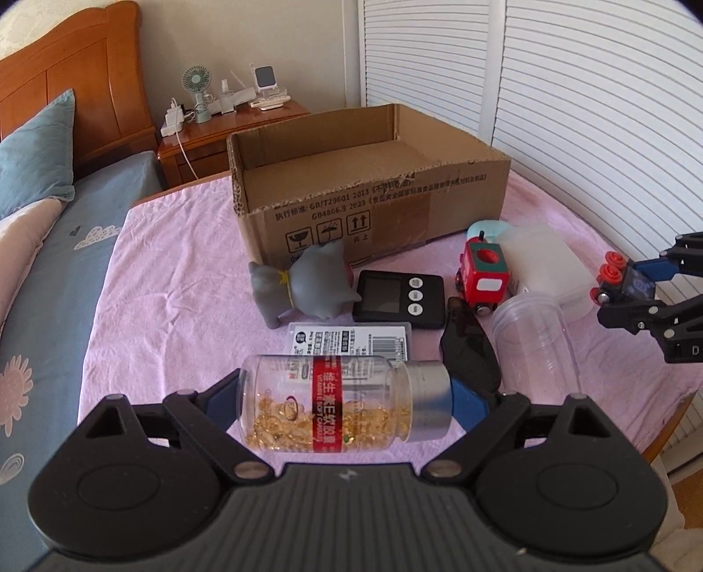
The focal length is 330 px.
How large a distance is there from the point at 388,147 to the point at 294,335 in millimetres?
342

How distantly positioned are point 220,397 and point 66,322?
1.515 feet

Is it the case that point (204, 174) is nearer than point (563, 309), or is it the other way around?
point (563, 309)

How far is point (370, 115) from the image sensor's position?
432 millimetres

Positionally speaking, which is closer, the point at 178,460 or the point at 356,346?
the point at 178,460

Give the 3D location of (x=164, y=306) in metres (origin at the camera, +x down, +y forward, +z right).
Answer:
(0.010, 0.265, -0.166)

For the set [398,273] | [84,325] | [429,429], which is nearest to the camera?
[429,429]

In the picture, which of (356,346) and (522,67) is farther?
(522,67)

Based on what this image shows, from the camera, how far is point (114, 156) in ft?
2.686

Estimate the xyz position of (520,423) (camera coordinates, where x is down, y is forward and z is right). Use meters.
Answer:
(0.036, 0.078, 0.048)

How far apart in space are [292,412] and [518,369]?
0.534 feet

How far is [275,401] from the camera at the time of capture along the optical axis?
117 mm

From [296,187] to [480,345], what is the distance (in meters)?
0.275

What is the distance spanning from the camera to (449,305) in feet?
0.780

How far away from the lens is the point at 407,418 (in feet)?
0.400

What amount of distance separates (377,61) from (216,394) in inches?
51.04

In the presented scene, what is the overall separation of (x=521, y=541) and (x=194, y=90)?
1.210 meters

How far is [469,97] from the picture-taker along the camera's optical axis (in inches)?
27.26

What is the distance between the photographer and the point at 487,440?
0.068 meters

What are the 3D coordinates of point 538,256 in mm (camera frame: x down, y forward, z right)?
(-30, 224, 148)

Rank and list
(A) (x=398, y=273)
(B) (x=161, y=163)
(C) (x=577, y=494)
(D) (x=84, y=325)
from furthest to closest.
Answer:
(B) (x=161, y=163) → (D) (x=84, y=325) → (A) (x=398, y=273) → (C) (x=577, y=494)

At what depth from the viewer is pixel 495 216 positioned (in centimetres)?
31.1

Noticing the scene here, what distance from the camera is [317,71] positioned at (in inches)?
44.06
